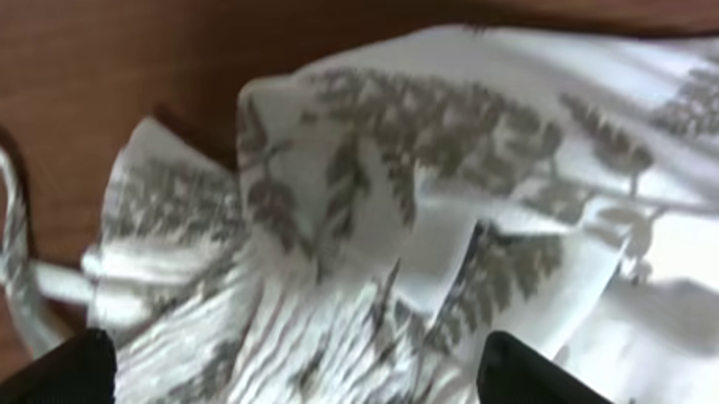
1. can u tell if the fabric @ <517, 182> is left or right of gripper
Right.
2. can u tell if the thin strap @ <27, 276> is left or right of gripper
Left.
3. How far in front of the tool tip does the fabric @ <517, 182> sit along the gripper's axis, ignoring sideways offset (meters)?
0.059 meters.
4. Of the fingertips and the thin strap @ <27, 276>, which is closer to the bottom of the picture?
The fingertips.
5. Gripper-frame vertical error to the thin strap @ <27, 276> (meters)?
0.045 meters down.
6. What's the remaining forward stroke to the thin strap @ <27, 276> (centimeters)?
8.2 centimeters.
